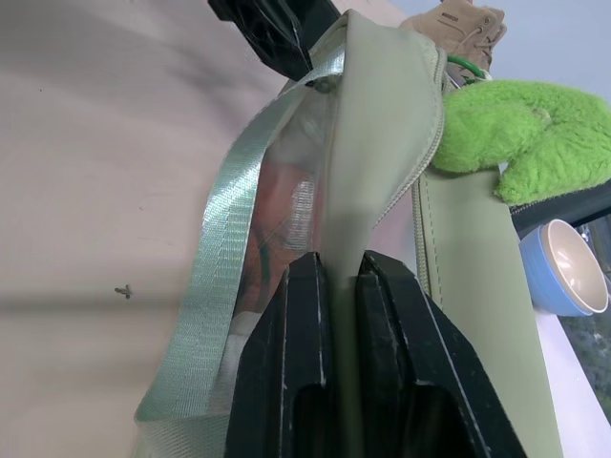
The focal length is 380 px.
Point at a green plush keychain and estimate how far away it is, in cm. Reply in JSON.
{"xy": [548, 129], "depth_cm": 14.7}
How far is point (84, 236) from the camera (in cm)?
19.4
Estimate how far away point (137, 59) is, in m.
0.270
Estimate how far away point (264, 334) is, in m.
0.068
